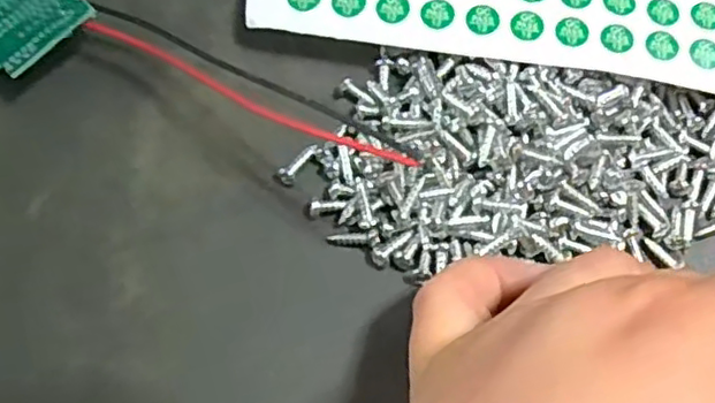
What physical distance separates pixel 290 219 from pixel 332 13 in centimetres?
6.1

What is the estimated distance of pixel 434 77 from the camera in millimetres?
205

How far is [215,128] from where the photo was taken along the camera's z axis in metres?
0.210

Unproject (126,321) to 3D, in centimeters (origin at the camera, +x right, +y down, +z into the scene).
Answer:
(-6.1, 3.3, 19.7)

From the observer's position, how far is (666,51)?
197mm

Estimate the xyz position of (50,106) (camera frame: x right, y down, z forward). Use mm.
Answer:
(-87, -27, 218)

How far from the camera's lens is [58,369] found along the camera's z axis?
0.634 ft

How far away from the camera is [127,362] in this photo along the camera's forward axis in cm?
19.2

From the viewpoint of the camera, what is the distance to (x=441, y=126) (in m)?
0.196

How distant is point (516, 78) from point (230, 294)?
99mm

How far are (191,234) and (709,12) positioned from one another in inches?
6.37

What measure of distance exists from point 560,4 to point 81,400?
170 millimetres

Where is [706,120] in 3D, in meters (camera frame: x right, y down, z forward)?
(0.104, -0.024, 0.202)

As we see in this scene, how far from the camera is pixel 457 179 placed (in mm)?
195

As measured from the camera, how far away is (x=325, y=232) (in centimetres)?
19.7

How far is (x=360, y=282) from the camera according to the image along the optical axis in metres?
0.191

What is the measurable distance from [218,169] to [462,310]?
0.283 ft

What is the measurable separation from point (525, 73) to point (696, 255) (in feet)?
0.231
